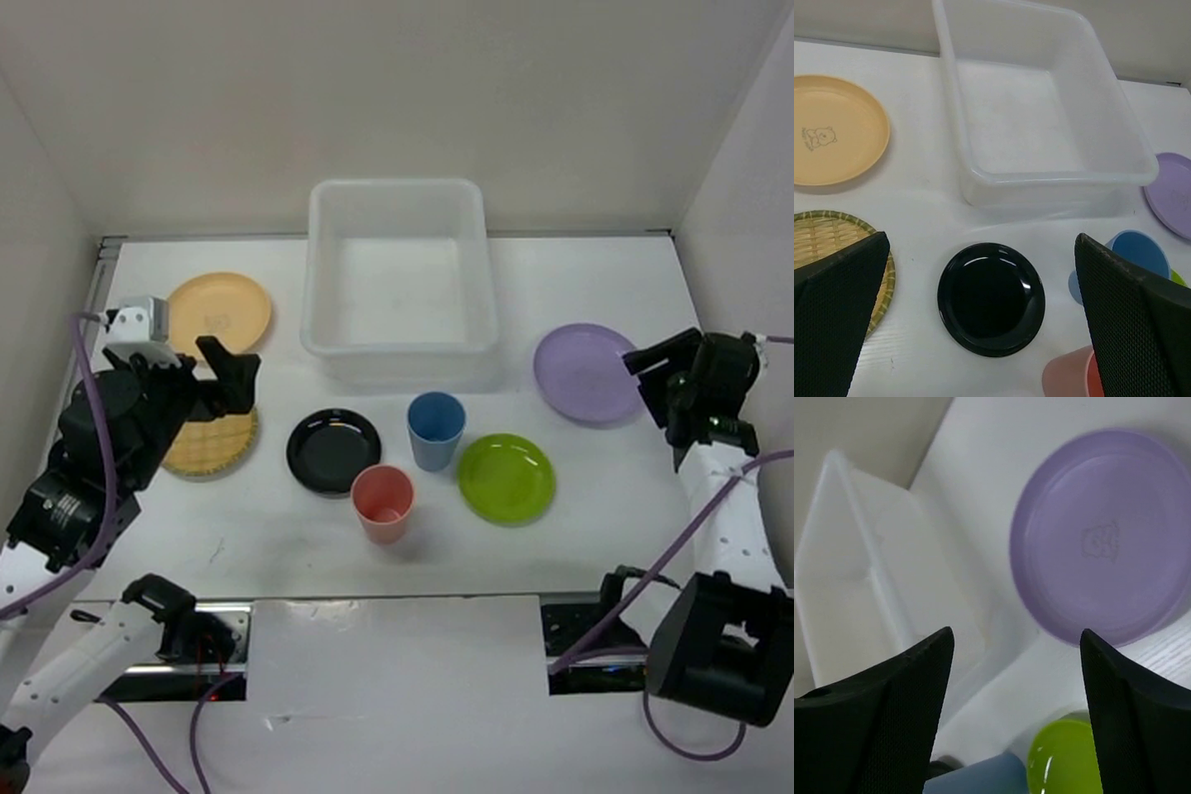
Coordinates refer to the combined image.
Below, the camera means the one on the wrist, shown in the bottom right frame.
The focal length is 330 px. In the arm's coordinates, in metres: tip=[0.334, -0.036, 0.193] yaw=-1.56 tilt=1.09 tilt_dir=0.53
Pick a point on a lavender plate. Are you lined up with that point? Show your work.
Lavender plate: pixel (1108, 537)
Going straight down, the gripper lands at: (1161, 617)
Error right in the image ≈ -0.052 m
Error up in the image ≈ 0.074 m
Image right, in the arm's axes = (cos(yaw), sin(yaw)) = (cos(-1.56), sin(-1.56)) = (0.011, -1.000)
Image up, in the arm's axes = (-sin(yaw), cos(yaw)) = (1.000, 0.011)
Move = error right * image right + error up * image up = -0.052 * (0.011, -1.000) + 0.074 * (1.000, 0.011) = (0.073, 0.053) m
Goal = tip + move = (0.334, -0.036) + (0.073, 0.053) = (0.407, 0.017) m
Distance to move = sqrt(0.073^2 + 0.053^2) = 0.090 m
Lined up (within 0.02 m)? 0.090 >= 0.02, so no
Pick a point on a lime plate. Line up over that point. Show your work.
Lime plate: pixel (1067, 757)
Going straight down, the gripper lands at: (1161, 617)
Error right in the image ≈ -0.099 m
Error up in the image ≈ -0.153 m
Image right, in the arm's axes = (cos(yaw), sin(yaw)) = (cos(-1.56), sin(-1.56)) = (0.011, -1.000)
Image up, in the arm's axes = (-sin(yaw), cos(yaw)) = (1.000, 0.011)
Move = error right * image right + error up * image up = -0.099 * (0.011, -1.000) + (-0.153) * (1.000, 0.011) = (-0.154, 0.097) m
Goal = tip + move = (0.334, -0.036) + (-0.154, 0.097) = (0.180, 0.061) m
Distance to move = sqrt((-0.154)^2 + 0.097^2) = 0.182 m
Lined up already (within 0.02 m)? 0.182 >= 0.02, so no
